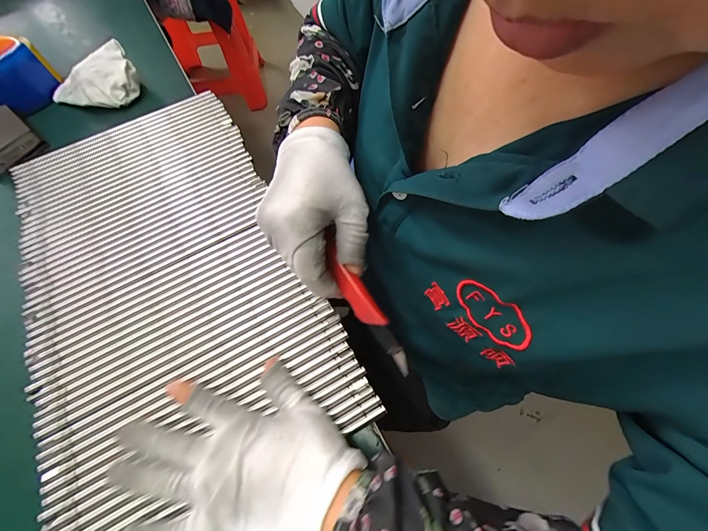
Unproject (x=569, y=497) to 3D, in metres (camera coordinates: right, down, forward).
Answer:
(0.503, 0.541, 0.736)

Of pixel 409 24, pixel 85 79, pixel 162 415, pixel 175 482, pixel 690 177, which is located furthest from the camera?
pixel 85 79

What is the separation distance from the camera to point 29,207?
0.339m

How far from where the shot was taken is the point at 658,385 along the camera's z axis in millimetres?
132

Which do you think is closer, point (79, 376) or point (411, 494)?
point (411, 494)

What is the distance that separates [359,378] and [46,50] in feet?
2.085

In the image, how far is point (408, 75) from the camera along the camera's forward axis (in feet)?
0.546

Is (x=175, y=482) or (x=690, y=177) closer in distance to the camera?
(x=690, y=177)

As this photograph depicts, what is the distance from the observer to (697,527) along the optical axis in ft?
0.389

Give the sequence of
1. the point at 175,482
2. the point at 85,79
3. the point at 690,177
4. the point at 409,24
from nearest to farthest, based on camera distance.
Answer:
the point at 690,177 < the point at 409,24 < the point at 175,482 < the point at 85,79

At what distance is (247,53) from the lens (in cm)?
137.5

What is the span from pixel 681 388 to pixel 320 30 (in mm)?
356

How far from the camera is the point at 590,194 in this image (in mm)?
108

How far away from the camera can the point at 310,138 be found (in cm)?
23.2

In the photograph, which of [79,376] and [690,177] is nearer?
[690,177]

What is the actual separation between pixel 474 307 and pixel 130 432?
26.9 cm

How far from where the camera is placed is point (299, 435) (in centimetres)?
20.3

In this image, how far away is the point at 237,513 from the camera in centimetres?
19.2

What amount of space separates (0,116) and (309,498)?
567 millimetres

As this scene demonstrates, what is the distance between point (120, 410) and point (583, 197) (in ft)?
1.080

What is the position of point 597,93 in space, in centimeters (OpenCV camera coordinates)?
(9.4, -6.6, 12.2)

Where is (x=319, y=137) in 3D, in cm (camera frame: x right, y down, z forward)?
(-2.5, -9.5, 23.4)

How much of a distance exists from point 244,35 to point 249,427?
1.621 meters
